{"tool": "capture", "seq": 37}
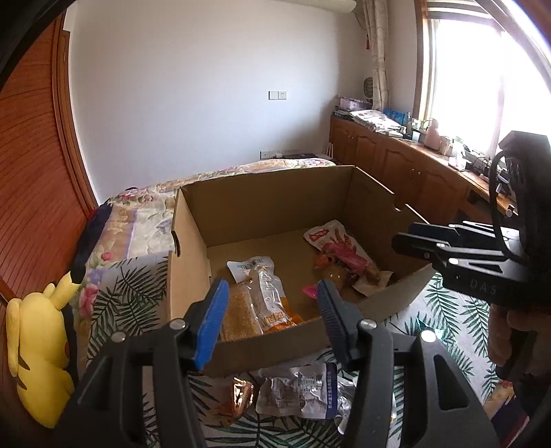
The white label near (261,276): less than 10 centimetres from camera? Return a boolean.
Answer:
False
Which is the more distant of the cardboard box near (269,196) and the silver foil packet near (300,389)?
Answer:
The cardboard box
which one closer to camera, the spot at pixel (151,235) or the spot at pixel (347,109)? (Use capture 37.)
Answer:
The spot at pixel (151,235)
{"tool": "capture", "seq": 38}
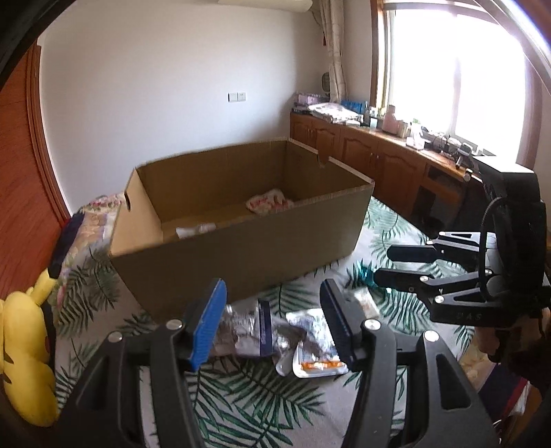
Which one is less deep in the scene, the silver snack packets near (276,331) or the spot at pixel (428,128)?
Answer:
The silver snack packets near (276,331)
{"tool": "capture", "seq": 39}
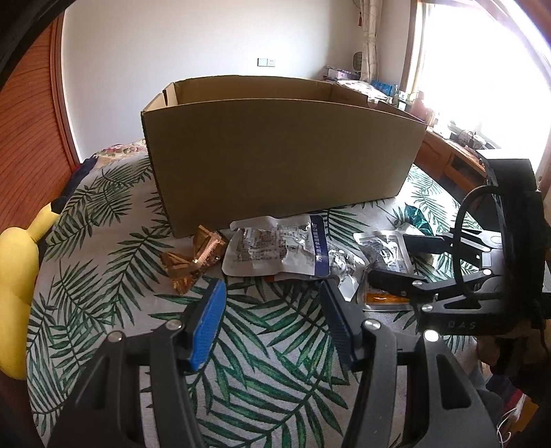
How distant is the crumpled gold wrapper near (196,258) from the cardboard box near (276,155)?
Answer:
Roughly 10.0 centimetres
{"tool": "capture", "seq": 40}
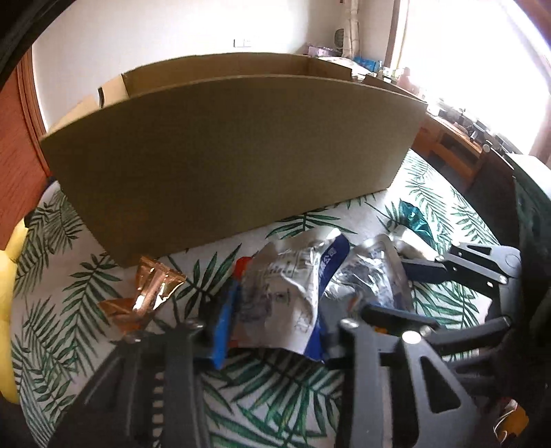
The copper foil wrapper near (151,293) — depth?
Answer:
Roughly 11.6 centimetres
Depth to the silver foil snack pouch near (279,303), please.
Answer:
Roughly 9.1 centimetres
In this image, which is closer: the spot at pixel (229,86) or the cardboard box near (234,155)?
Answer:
The spot at pixel (229,86)
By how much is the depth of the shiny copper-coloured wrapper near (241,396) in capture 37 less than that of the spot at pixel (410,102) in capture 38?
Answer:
111.8 centimetres
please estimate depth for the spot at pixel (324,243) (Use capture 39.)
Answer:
Roughly 17.5 centimetres
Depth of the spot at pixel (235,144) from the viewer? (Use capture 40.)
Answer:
Roughly 10.7 centimetres
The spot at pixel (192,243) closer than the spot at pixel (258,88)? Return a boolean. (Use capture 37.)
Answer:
True
